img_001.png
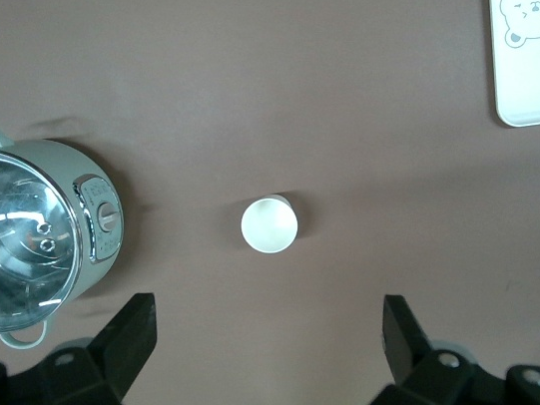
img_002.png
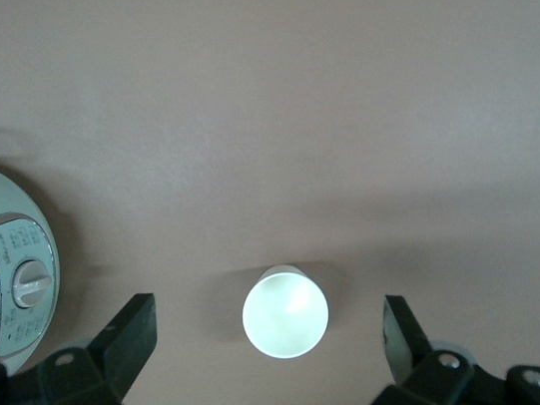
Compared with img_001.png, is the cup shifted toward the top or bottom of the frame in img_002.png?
bottom
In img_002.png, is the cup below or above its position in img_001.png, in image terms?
below
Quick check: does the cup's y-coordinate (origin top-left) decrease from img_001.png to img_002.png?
no
